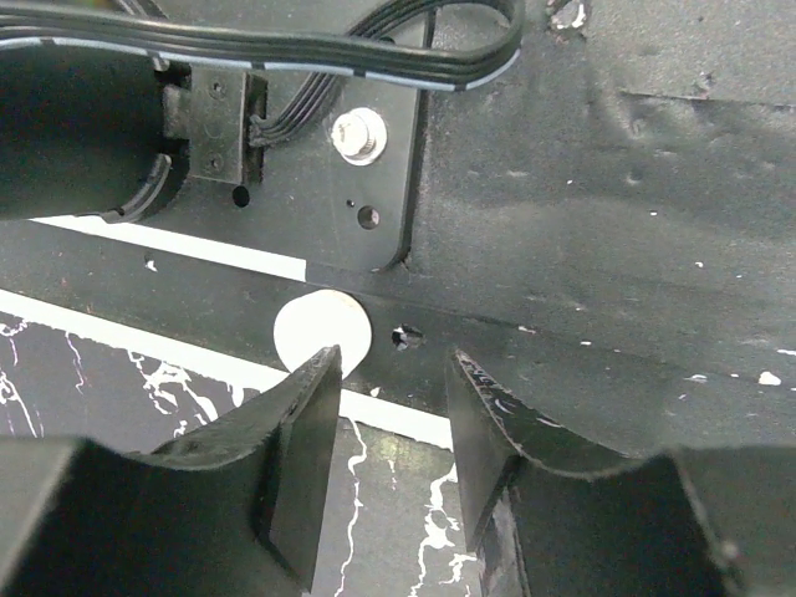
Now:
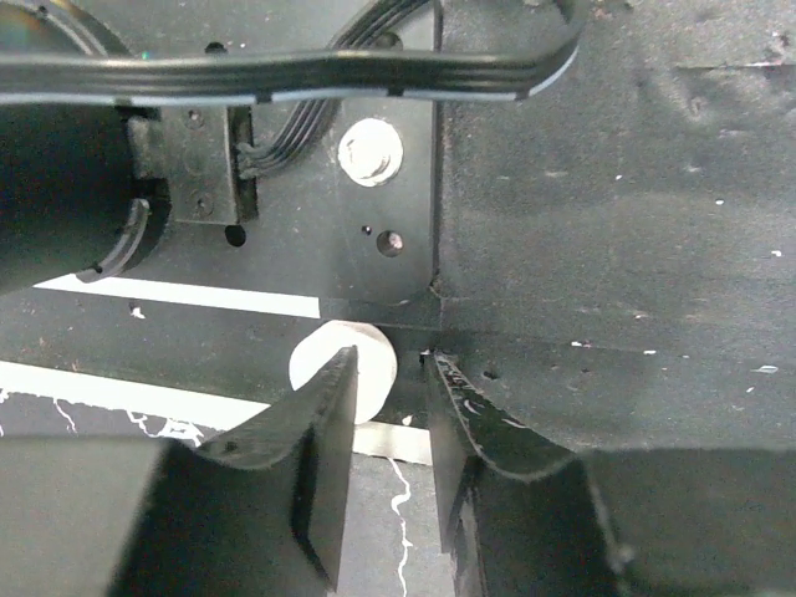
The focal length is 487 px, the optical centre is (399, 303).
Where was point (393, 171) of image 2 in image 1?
[377, 154]
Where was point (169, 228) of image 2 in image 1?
[186, 184]
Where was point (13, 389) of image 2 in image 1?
[31, 320]
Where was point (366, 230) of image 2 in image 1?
[350, 204]
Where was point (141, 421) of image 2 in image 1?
[138, 360]
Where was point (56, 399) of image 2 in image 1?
[68, 333]
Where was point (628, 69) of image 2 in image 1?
[581, 88]
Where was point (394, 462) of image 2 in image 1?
[355, 423]
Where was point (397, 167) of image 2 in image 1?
[381, 151]
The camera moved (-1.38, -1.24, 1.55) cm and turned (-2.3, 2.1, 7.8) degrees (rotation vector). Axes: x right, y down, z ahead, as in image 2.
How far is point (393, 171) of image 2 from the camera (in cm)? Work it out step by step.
In image 1: (377, 154)
Lens distortion: small
With the camera's turn undone = (377, 154) rotated by (2.3, -2.1, -7.8) degrees = (337, 138)
Parallax in x = 337 - 393 = -56 px
Pixels from centre = 337 - 399 = -62 px
Depth = (focal length * move right - pixels from centre * move ahead) / parallax = (487 * (-1.38) - (-62) * 1.55) / (-56) = (-672.06 - (-96.1)) / (-56) = -575.96 / (-56) = 10.3 cm
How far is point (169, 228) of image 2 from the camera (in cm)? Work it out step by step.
In image 1: (186, 184)
Lens distortion: small
With the camera's turn undone = (186, 184) rotated by (2.3, -2.1, -7.8) degrees = (146, 193)
Parallax in y = 193 - 228 = -35 px
Pixels from centre = 193 - 303 = -110 px
Depth = (focal length * move down - pixels from centre * move ahead) / parallax = (487 * (-1.24) - (-110) * 1.55) / (-35) = (-603.88 - (-170.5)) / (-35) = -433.38 / (-35) = 12.4 cm
